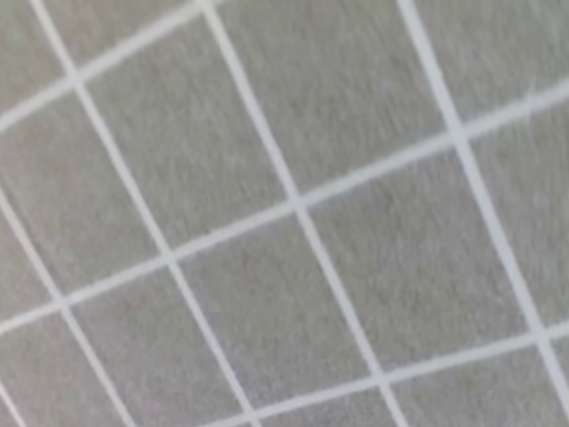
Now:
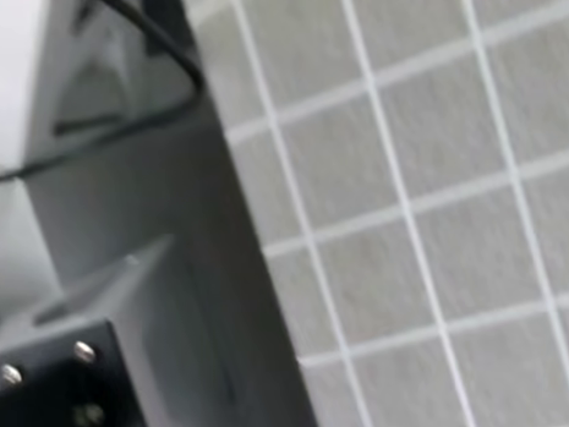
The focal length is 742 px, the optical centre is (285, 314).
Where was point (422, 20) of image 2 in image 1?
out of view
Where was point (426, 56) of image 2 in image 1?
out of view
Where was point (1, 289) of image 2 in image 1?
out of view
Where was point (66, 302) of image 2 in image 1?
out of view
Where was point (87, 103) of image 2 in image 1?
out of view
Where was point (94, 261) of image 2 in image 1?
out of view
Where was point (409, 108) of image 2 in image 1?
out of view
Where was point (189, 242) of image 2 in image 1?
out of view
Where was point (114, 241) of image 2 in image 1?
out of view
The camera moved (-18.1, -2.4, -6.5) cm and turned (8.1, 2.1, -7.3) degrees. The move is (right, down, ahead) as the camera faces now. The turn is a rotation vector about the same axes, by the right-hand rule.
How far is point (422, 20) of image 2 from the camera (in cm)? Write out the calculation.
Match in image 1: out of view, so can't triangulate
Depth ≈ 26.3 cm
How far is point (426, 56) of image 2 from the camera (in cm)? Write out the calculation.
Match in image 1: out of view, so can't triangulate
Depth ≈ 26.5 cm
